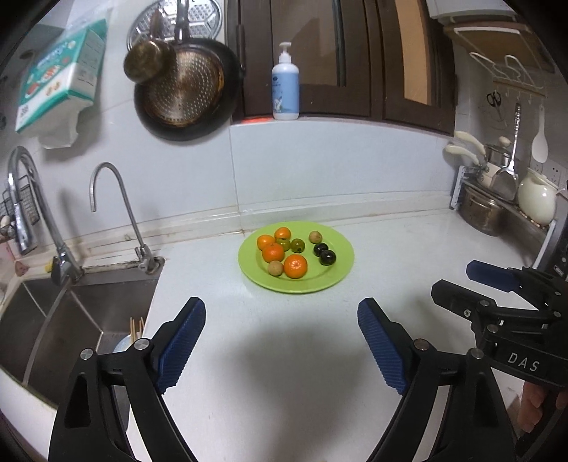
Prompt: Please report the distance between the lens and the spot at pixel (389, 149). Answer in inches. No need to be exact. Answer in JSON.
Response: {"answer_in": 19}

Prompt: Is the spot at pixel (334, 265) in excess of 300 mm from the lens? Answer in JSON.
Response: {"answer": true}

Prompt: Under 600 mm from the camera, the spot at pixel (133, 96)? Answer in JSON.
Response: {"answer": true}

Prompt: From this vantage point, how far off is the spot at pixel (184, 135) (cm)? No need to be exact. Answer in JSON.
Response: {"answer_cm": 36}

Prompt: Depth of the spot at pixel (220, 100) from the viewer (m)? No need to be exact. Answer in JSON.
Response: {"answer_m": 0.33}

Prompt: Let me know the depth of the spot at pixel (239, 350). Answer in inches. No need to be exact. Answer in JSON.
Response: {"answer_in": 10}

